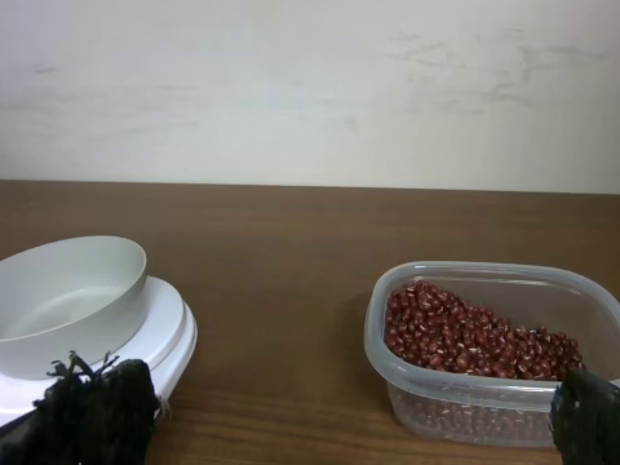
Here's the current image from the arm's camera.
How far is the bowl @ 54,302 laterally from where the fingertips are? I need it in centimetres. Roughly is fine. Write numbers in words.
left: twenty-four centimetres
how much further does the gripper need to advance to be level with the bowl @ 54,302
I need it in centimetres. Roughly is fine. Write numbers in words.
twenty centimetres
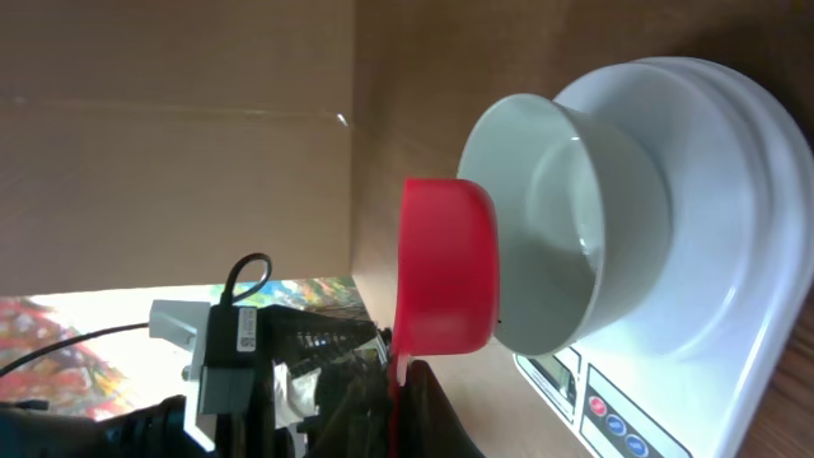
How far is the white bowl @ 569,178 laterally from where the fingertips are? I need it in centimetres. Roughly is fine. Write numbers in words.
right: nine centimetres
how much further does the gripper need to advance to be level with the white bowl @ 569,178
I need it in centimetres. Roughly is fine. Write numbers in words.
fourteen centimetres
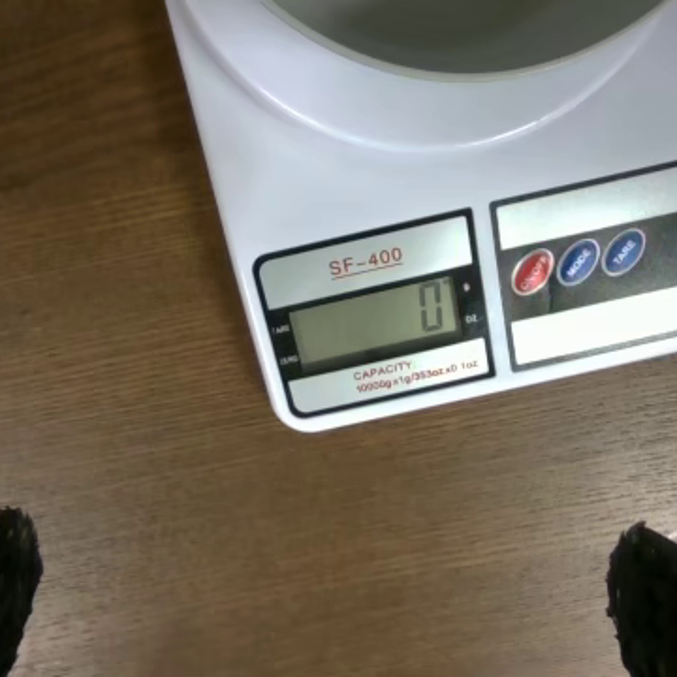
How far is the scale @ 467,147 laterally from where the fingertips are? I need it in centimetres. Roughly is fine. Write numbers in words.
right: four centimetres
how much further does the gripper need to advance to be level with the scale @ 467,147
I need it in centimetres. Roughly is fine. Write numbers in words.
eleven centimetres
